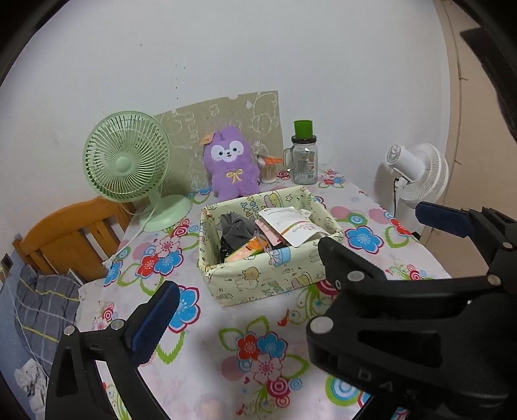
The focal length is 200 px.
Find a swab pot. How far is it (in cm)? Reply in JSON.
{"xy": [268, 168], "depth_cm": 57.9}
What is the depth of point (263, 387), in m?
0.188
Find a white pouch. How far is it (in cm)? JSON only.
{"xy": [291, 223], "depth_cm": 27.3}
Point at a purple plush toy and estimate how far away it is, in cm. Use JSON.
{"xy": [231, 168], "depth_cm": 51.2}
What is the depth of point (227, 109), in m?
0.520
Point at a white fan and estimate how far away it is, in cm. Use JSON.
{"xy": [417, 171], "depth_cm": 57.2}
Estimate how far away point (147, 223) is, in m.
0.495
